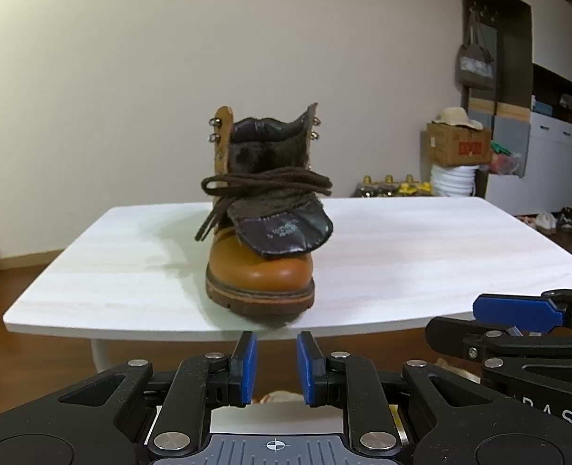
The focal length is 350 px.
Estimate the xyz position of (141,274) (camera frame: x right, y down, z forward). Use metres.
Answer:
(-0.184, 0.052, 0.418)

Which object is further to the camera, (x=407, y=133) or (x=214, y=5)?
(x=407, y=133)

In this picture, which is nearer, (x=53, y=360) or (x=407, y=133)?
(x=53, y=360)

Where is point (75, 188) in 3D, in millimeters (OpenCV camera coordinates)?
(-1193, -268, 1726)

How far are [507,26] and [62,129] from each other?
296.4 centimetres

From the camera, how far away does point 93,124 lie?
1636 mm

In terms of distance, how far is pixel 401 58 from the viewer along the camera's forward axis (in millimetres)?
1911

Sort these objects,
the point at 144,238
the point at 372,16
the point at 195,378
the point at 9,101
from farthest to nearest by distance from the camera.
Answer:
the point at 372,16
the point at 9,101
the point at 144,238
the point at 195,378

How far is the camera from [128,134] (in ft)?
5.61

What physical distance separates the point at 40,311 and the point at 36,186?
5.921ft

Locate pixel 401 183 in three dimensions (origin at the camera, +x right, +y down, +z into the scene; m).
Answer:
(0.725, -0.314, 2.104)

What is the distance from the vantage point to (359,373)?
87 millimetres

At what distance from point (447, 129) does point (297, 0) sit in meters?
1.14

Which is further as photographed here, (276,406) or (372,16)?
(372,16)

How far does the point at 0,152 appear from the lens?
1516 mm

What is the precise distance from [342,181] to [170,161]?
1015 mm

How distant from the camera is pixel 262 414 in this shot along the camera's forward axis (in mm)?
569

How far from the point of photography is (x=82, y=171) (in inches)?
67.16

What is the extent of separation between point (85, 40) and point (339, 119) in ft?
4.99

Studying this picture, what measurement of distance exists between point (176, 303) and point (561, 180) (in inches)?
120.53

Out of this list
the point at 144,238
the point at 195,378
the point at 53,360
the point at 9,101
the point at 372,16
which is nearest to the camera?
the point at 195,378

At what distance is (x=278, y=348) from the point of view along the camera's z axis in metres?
1.19

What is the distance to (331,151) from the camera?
202.0 cm
